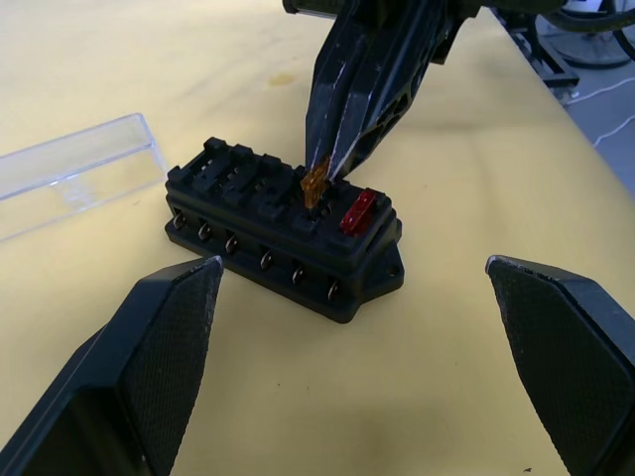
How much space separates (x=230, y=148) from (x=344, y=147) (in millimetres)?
72

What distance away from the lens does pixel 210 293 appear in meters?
0.096

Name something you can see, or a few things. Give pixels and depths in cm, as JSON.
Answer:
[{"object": "red fuse", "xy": [357, 208], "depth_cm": 13.4}, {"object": "orange fuse", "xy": [315, 184], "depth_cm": 13.0}, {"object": "fuse box", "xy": [283, 226], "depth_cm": 14.0}]

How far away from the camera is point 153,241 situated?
183mm

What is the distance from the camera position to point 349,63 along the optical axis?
12.2cm

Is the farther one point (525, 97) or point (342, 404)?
point (525, 97)

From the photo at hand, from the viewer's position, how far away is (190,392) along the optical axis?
0.082 meters

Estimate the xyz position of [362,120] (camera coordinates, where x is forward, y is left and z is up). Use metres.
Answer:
(0.115, -0.014, 0.035)

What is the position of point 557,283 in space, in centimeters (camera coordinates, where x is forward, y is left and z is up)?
(7.5, -4.7, -0.9)

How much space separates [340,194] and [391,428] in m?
0.079

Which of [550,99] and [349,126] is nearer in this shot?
[349,126]

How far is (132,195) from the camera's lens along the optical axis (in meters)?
0.202

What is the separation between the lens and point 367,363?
0.134 m

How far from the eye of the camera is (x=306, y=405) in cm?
12.5

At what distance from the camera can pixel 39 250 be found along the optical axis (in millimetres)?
182

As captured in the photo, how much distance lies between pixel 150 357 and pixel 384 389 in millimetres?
85

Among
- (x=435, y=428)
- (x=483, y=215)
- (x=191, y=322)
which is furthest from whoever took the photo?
(x=483, y=215)

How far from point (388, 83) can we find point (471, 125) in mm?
125
